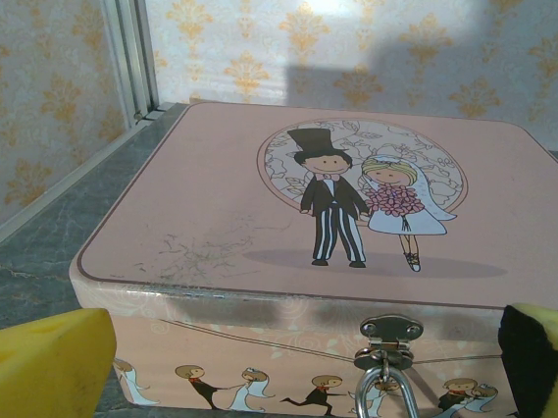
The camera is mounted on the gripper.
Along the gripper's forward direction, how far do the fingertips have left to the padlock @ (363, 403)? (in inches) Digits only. 1.0
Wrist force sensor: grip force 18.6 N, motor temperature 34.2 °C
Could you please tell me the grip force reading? 18.6 N
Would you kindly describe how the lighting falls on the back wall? Bright light falls on the back wall, with a soft shadow across part of it.
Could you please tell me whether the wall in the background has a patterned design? Yes, it does.
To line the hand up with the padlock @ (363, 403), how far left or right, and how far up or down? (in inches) right: 0.9 and down: 2.6
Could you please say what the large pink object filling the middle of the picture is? A pink box with wedding-themed drawings.
